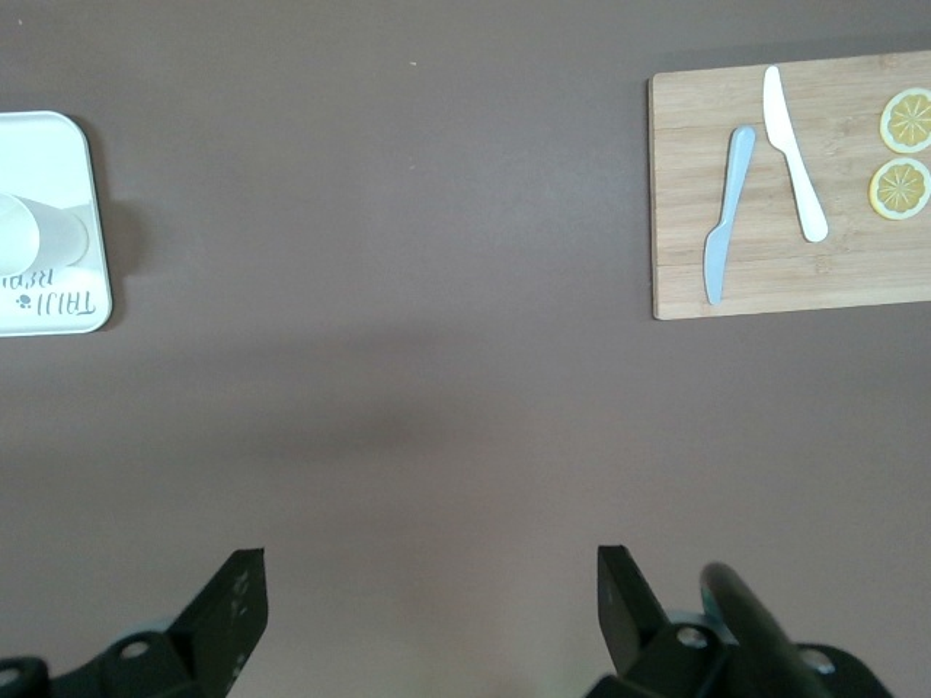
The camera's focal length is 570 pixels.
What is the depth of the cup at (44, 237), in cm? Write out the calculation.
True size ≈ 6.2 cm
Edges: (44, 204), (44, 268)
Size in the image = 268 - 204 = 64 px
Distance = focal length * true size / size in the image = 570 * 6.2 / 64 = 55.2 cm
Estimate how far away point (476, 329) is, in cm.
59.0
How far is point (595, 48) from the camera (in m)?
0.54
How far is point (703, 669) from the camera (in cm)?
9.5
